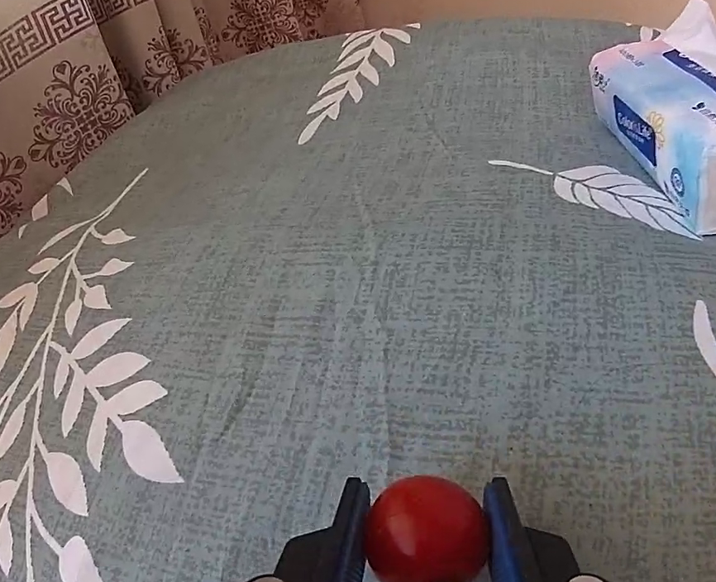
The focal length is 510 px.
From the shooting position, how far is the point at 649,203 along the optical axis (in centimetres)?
20.1

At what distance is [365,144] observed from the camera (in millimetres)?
294

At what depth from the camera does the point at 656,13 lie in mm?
745

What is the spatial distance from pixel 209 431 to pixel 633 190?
0.21 m

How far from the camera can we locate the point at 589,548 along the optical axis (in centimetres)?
11.0

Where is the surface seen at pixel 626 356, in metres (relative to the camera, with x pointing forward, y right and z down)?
(0.149, 0.088, 0.020)

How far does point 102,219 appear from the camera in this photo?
0.33 metres

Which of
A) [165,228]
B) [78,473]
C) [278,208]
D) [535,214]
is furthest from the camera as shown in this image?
[165,228]

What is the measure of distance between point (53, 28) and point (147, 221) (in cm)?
31.5

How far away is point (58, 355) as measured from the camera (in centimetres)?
23.2

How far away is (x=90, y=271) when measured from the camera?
0.28m

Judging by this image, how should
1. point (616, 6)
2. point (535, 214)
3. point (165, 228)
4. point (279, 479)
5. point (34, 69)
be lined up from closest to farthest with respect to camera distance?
point (279, 479) < point (535, 214) < point (165, 228) < point (34, 69) < point (616, 6)

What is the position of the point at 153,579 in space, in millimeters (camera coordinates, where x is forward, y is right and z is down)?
(135, -69, 89)

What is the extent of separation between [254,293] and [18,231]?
0.942 feet

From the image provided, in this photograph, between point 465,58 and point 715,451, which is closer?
point 715,451

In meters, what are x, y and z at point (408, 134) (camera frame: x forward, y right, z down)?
(0.291, 0.027, -0.093)

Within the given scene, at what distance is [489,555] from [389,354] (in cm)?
8.7

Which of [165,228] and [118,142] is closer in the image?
[165,228]

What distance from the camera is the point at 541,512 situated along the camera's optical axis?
0.12 metres

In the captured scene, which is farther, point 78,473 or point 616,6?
point 616,6

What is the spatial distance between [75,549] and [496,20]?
0.43 meters

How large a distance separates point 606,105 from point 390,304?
0.17m

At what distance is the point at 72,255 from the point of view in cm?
29.5
